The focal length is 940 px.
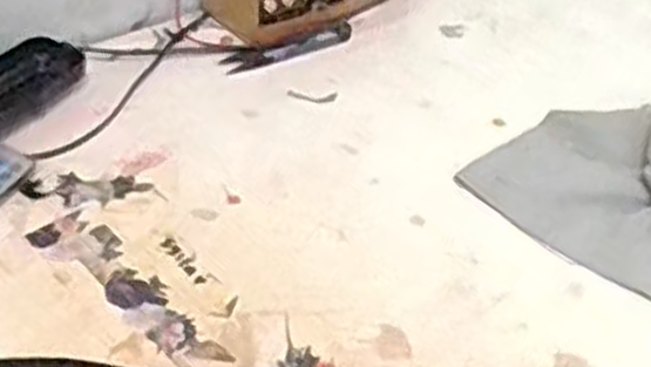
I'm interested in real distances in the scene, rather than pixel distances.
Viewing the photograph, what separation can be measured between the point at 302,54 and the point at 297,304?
252 mm

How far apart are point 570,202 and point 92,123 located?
0.334 metres

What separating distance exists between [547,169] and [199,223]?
0.799 ft

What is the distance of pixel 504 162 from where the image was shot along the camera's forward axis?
65.7cm

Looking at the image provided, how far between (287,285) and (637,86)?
0.355 meters

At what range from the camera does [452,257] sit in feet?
1.941

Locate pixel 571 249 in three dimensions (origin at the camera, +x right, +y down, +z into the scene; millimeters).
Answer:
(160, 43, 601)

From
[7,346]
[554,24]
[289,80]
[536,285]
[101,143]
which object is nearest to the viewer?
[7,346]

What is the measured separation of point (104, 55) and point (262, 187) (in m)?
0.174

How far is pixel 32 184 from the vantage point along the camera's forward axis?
60.6 centimetres

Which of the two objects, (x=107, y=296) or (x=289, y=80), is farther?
(x=289, y=80)

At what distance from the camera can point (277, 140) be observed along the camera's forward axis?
661 millimetres

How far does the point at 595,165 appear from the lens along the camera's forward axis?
2.146 feet

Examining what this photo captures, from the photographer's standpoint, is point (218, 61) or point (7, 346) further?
point (218, 61)

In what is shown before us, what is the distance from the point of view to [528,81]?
73.7cm

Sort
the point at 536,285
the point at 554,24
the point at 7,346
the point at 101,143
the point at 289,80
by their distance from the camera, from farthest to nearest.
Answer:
the point at 554,24
the point at 289,80
the point at 101,143
the point at 536,285
the point at 7,346

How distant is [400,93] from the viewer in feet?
2.332

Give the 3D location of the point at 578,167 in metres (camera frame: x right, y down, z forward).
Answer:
(0.179, -0.012, 0.653)

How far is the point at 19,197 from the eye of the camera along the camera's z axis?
23.58 inches

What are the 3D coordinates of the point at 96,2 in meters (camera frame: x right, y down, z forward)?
(-0.173, -0.137, 0.720)

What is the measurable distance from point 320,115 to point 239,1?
0.376ft

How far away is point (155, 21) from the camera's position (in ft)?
2.460

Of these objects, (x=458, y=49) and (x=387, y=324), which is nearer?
(x=387, y=324)
